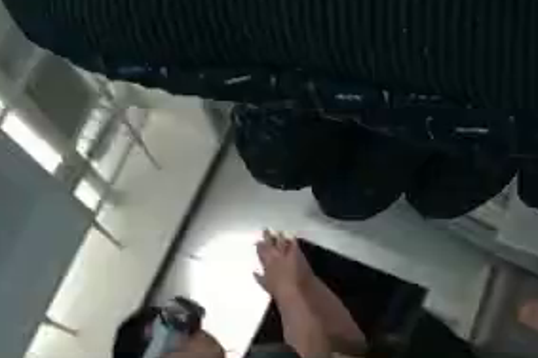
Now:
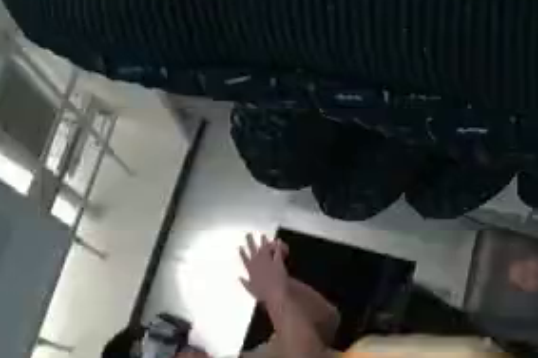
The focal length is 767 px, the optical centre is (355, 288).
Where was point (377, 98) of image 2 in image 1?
on the gripper
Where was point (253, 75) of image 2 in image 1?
on the gripper
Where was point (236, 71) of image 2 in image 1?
on the gripper
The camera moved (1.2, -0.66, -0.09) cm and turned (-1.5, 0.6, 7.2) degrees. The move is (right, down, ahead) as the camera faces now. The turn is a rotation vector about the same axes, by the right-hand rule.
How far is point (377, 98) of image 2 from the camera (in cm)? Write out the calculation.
Match in image 1: it moves with the camera, so can't triangulate
Depth ≈ 10.9 cm
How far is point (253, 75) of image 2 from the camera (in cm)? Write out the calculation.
Match in image 1: it moves with the camera, so can't triangulate
Depth ≈ 11.1 cm
